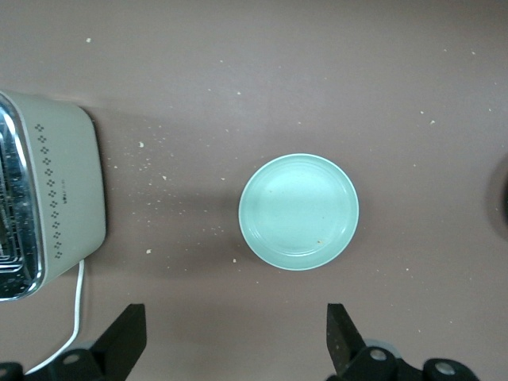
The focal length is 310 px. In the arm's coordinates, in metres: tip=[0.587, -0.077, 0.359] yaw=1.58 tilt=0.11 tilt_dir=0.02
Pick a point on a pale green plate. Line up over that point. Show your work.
Pale green plate: pixel (299, 211)
Going straight down, the gripper lands at: (249, 189)
Offset right in the image ≈ 0.084 m
Offset up in the image ≈ -0.042 m
Image right, in the arm's axes = (cos(yaw), sin(yaw)) = (cos(1.58), sin(1.58)) = (-0.009, 1.000)
Image up, in the arm's axes = (-sin(yaw), cos(yaw)) = (-1.000, -0.009)
Move = offset right × image right + offset up × image up = 0.084 × (-0.009, 1.000) + (-0.042) × (-1.000, -0.009) = (0.041, 0.084) m
Target = tip + move = (0.587, -0.077) + (0.041, 0.084) = (0.628, 0.007) m
Distance to move = √(0.041² + 0.084²) = 0.093 m
Already lined up (within 0.02 m)? 0.093 ≥ 0.02, so no
